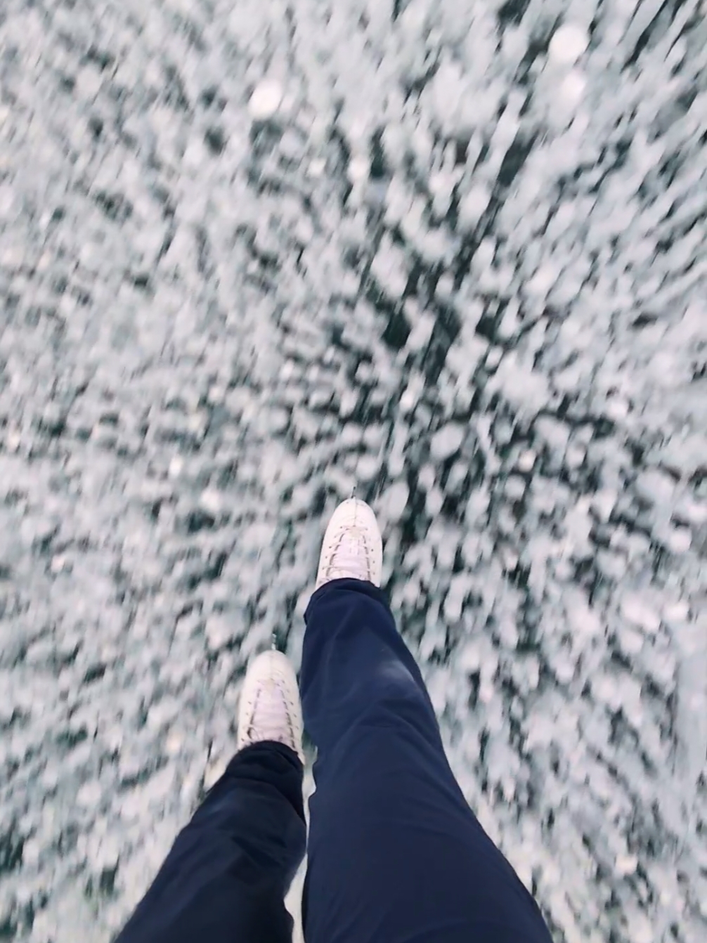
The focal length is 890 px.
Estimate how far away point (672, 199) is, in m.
1.363
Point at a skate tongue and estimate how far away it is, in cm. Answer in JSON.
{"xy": [270, 717], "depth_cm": 135.3}
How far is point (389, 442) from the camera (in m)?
1.416
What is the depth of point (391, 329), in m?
1.416
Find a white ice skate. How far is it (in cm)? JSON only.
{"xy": [270, 703], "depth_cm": 136.1}
